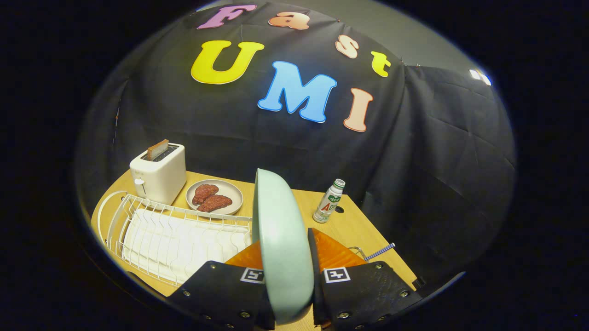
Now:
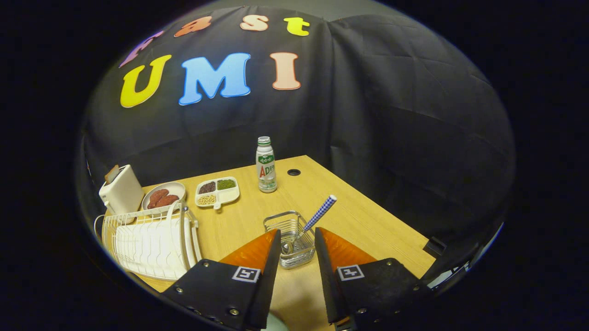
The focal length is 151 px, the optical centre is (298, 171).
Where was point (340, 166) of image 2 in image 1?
[368, 211]
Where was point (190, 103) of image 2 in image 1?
[268, 109]
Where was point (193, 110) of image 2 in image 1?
[268, 116]
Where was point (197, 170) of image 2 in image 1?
[249, 176]
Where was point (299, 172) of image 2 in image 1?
[342, 210]
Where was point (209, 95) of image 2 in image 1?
[288, 109]
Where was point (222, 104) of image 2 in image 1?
[297, 123]
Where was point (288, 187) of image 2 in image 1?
[335, 222]
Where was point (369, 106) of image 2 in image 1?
[412, 166]
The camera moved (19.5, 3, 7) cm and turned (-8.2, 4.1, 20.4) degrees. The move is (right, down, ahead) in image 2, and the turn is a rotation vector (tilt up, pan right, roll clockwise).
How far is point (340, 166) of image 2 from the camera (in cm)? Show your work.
In image 1: (368, 211)
Lens distortion: too large to triangulate
Depth by eye: about 94.5 cm
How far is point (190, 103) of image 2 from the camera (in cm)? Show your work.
In image 1: (268, 109)
Lens distortion: too large to triangulate
Depth by eye: about 48.3 cm
